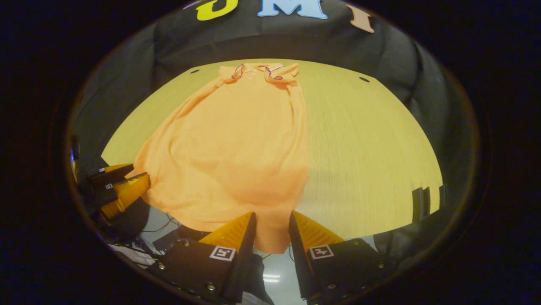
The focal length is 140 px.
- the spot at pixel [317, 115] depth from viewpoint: 23 cm.
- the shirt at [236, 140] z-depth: 20 cm.
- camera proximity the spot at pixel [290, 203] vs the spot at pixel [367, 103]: The spot at pixel [290, 203].
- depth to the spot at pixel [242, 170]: 16 cm.
